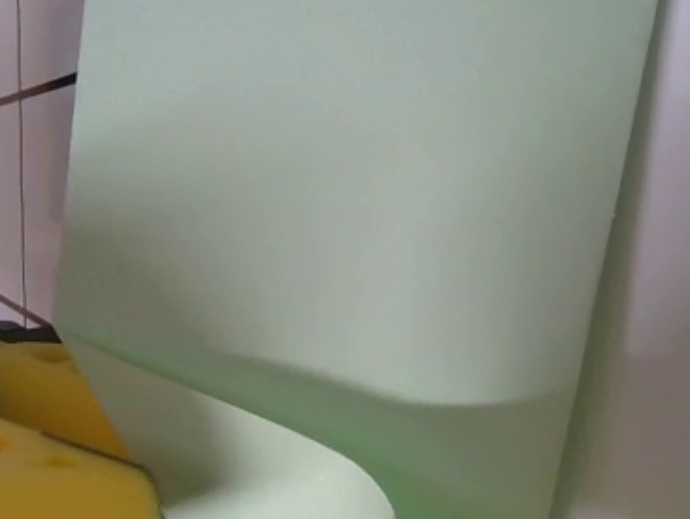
Q1. Find the depth of the curled sheet at <368, 123>.
A. 11.5 centimetres
B. 20.7 centimetres
C. 37.4 centimetres
A1. A.

Q2. What is the true 3D distance from the curled sheet at <368, 123> to point <687, 227>?
A. 1.3 centimetres
B. 2.0 centimetres
C. 3.1 centimetres
D. 4.9 centimetres
A2. D.

Q3. Which is the more distant of point <662, 323> and point <215, 355>?
A. point <215, 355>
B. point <662, 323>
A3. A.

Q4. What depth would a depth sensor at the camera report for point <48, 510>?
A. 3.1 centimetres
B. 10.4 centimetres
C. 5.7 centimetres
A4. B.

Q5. is point <687, 227> closer than 4 centimetres to the camera
A. Yes
B. No
A5. B.

Q6. What is the depth value of point <477, 165>?
A. 10.8 centimetres
B. 5.1 centimetres
A6. A.

Q7. Estimate the distance from the camera to point <476, 282>.
A. 16.4 centimetres
B. 10.8 centimetres
A7. B.

